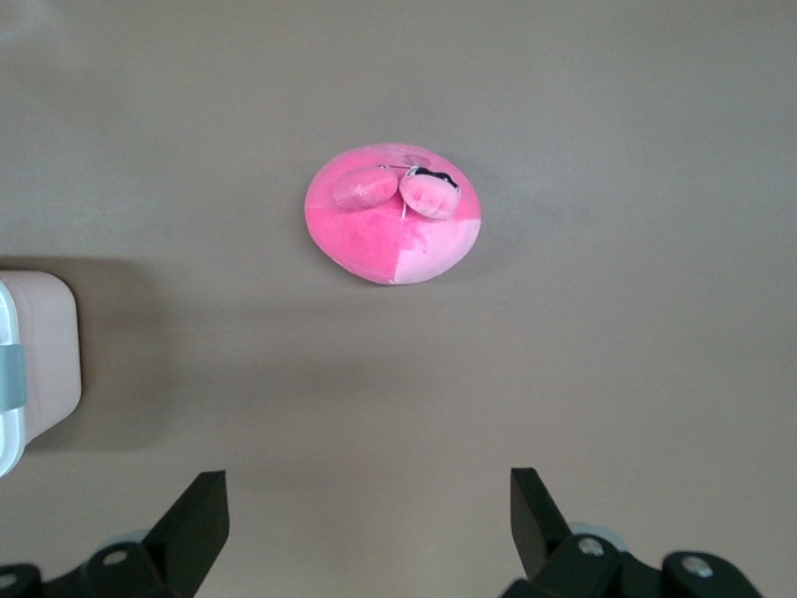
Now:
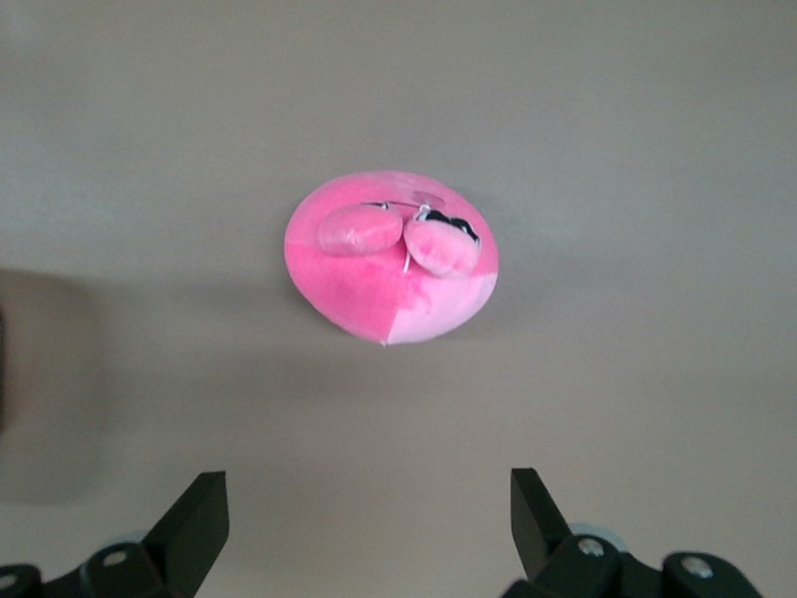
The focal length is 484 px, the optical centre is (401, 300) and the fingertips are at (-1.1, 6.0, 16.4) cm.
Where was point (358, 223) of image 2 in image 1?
[363, 179]
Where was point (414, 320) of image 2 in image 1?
[414, 258]
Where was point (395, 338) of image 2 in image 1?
[400, 276]
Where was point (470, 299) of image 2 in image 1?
[458, 240]
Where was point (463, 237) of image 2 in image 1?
[445, 185]
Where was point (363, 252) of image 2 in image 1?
[368, 203]
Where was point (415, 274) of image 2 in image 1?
[411, 220]
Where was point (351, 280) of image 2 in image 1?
[361, 230]
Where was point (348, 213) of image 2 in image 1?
[354, 174]
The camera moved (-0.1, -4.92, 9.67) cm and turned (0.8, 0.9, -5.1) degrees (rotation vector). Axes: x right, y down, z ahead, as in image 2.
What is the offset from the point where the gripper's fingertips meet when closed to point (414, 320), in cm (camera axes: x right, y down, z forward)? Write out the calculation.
Same point in image 1: (414, 258)
Lens distortion: small
Without the rotation = (414, 258) rotated by (-0.8, -0.9, 5.1) degrees = (410, 266)
Disparity in y = 266 - 320 = -54 px
Pixels from centre = 266 - 300 = -34 px
Depth = (focal length · move down - pixels from centre · move ahead) / disparity = (484 · (-4.92) - (-34) · 9.67) / (-54) = (-2381.28 - (-328.78)) / (-54) = -2052.5 / (-54) = 38.0 cm
Right of the camera = (x - centre x) · depth / focal length = (414 - 401) · 38.0 / 484 = 1.0 cm
Down from the camera = (y - centre y) · depth / focal length = (320 - 300) · 38.0 / 484 = 1.6 cm
From the fingertips = (right, down, depth) - fingertips = (1.0, 1.6, 38.0) - (-1.1, 6.0, 16.4) = (2.1, -4.4, 21.6) cm
Between the fingers? no
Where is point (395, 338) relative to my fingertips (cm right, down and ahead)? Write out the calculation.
Same point in image 1: (400, 276)
Lens distortion: small
Without the rotation = (400, 276) rotated by (-0.8, -0.9, 5.1) degrees = (394, 282)
Disparity in y = 282 - 338 = -56 px
Pixels from centre = 282 - 300 = -18 px
Depth = (focal length · move down - pixels from centre · move ahead) / disparity = (484 · (-4.92) - (-18) · 9.67) / (-56) = (-2381.28 - (-174.06)) / (-56) = -2207.22 / (-56) = 39.4 cm
Right of the camera = (x - centre x) · depth / focal length = (395 - 401) · 39.4 / 484 = -0.5 cm
Down from the camera = (y - centre y) · depth / focal length = (338 - 300) · 39.4 / 484 = 3.1 cm
From the fingertips = (right, down, depth) - fingertips = (-0.5, 3.1, 39.4) - (-1.1, 6.0, 16.4) = (0.6, -2.9, 23.0) cm
Between the fingers? no
